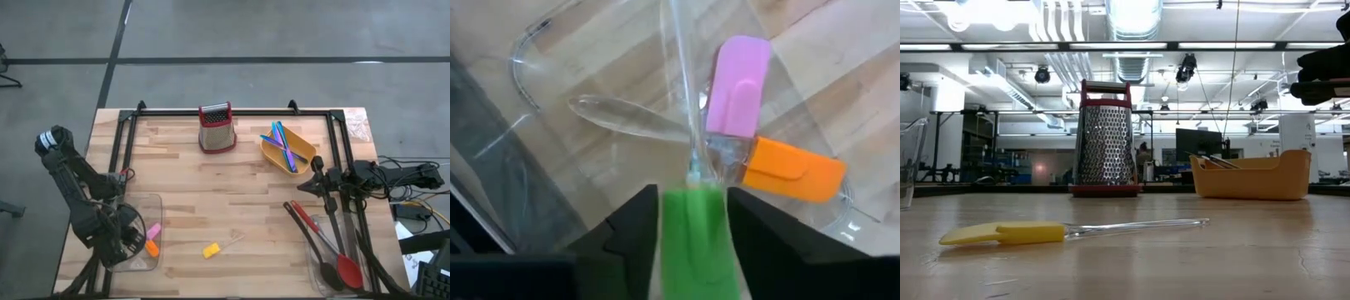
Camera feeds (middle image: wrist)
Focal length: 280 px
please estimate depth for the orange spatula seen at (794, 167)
18.0 cm.

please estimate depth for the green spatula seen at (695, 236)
10.2 cm.

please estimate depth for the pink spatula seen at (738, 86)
17.1 cm.

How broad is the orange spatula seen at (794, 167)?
roughly 3.4 cm

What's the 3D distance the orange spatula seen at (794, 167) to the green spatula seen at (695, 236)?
10.8 cm or so.

